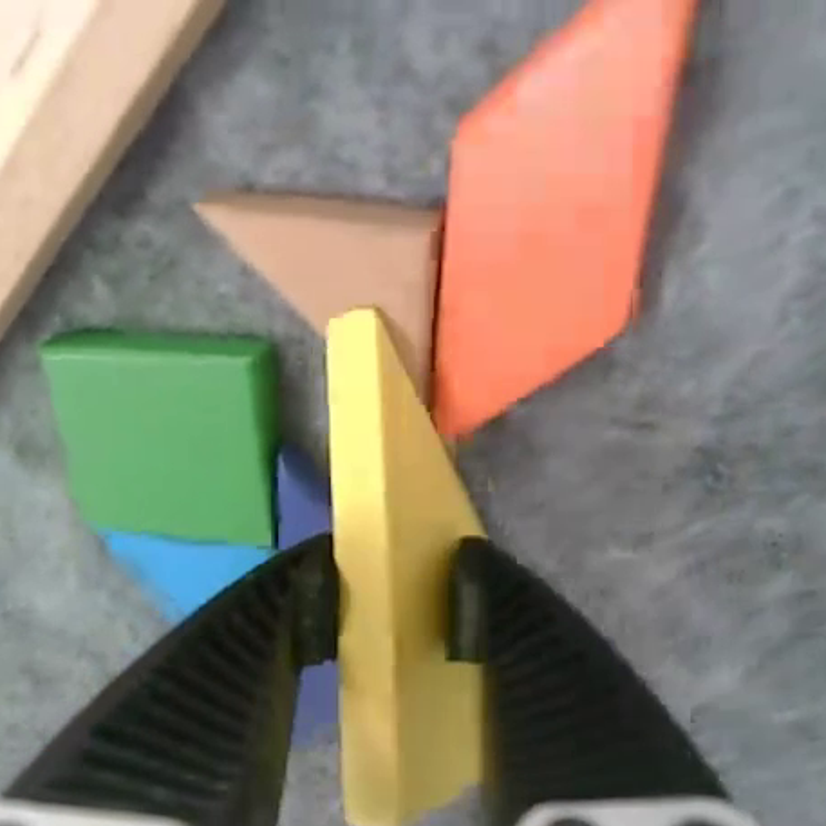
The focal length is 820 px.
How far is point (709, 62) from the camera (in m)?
0.10
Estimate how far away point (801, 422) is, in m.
0.12
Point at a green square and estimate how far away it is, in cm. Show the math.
Location: (168, 436)
Edge pixels: (62, 436), (275, 440)
Apparent span = sqrt((275 - 62)**2 + (440 - 436)**2) = 213 px
Actual span ~ 3.8 cm
Distance from the camera = focal length * actual span / apparent span = 820 * 3.8 / 213 = 14.6 cm
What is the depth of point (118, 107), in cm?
11.2
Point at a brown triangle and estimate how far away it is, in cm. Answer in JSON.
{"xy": [349, 253], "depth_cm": 12.1}
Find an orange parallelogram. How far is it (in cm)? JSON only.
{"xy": [555, 201], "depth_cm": 11.3}
